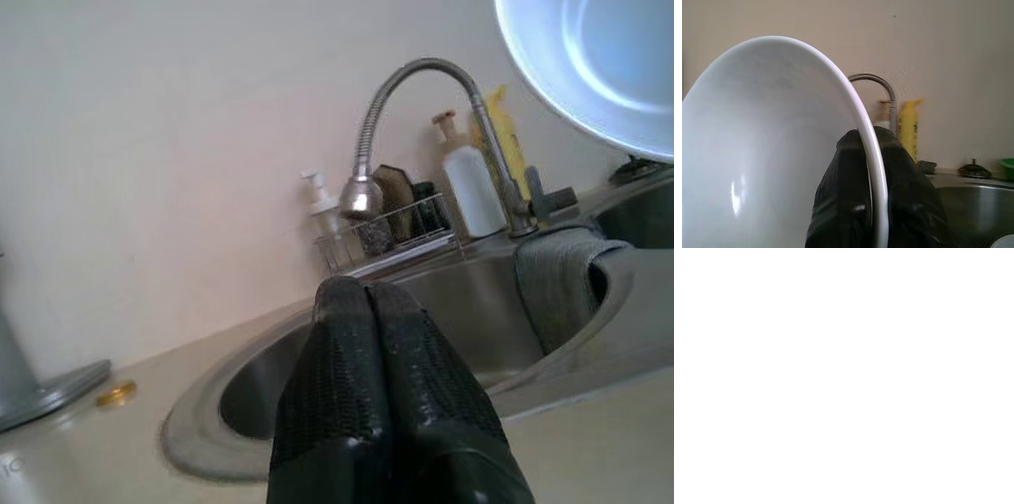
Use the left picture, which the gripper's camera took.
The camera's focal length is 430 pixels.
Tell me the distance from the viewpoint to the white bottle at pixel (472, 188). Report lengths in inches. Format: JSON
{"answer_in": 23.2}

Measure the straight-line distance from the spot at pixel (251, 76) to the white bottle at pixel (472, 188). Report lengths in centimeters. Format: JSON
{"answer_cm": 37.4}

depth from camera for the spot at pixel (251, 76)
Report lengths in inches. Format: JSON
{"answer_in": 25.8}

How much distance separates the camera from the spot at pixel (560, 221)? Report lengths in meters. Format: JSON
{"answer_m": 0.533}

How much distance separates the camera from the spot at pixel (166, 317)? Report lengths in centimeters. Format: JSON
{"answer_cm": 70.2}

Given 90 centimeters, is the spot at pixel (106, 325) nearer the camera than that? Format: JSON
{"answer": true}

